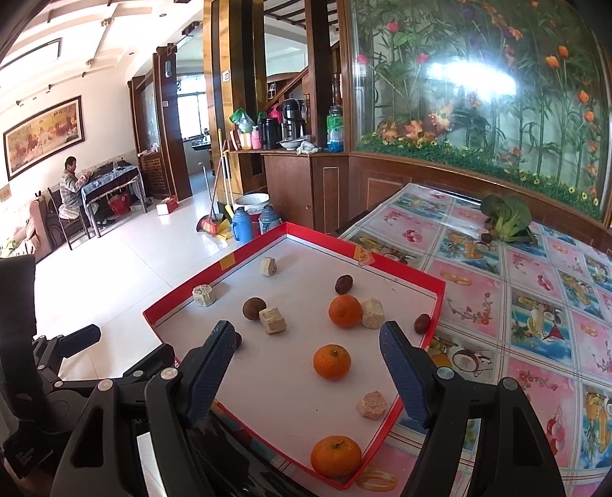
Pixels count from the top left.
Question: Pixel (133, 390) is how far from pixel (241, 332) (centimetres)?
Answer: 18.3 cm

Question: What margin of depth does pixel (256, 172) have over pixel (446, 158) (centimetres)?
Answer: 96.5 cm

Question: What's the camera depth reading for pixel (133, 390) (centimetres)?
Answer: 6.0 cm

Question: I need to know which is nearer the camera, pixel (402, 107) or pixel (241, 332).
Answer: pixel (241, 332)

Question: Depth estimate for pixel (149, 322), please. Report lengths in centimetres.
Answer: 22.6 cm

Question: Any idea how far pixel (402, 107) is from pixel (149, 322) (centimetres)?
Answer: 151.2 cm

